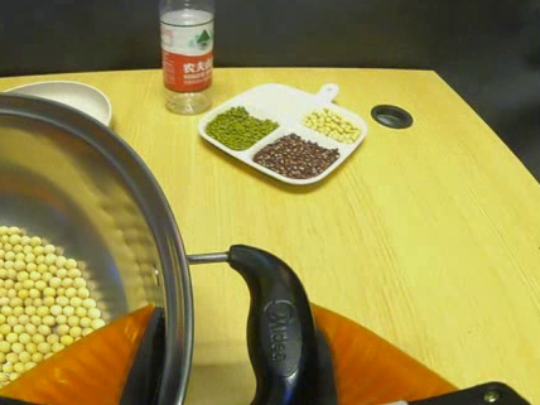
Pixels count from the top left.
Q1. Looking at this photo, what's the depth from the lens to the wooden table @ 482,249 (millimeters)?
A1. About 341 millimeters.

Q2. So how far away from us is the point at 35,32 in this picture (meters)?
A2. About 0.472 meters.

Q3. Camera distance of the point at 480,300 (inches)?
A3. About 11.8 inches.

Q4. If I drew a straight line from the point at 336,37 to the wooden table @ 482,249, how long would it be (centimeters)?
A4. About 39.7 centimeters.

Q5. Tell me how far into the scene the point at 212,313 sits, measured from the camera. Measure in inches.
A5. About 11.2 inches.

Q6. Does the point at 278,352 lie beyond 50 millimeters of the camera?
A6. Yep.

